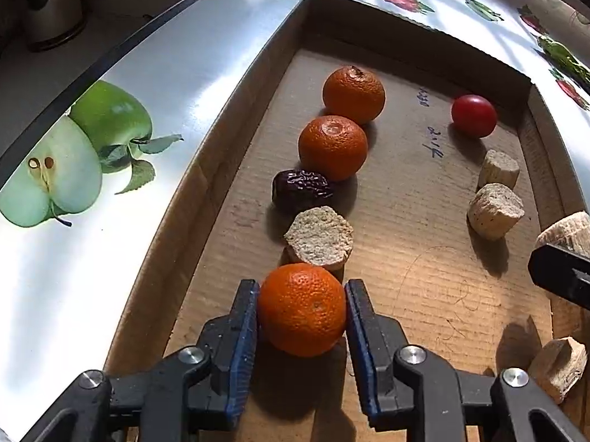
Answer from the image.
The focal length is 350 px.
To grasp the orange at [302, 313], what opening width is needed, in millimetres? The orange at [302, 313] is approximately 28 millimetres in width.
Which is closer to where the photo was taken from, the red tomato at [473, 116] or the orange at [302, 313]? Of the red tomato at [473, 116] and the orange at [302, 313], the camera is closer to the orange.
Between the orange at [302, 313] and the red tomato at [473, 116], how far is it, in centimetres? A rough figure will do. The distance of the red tomato at [473, 116] from the orange at [302, 313] is about 17 centimetres.
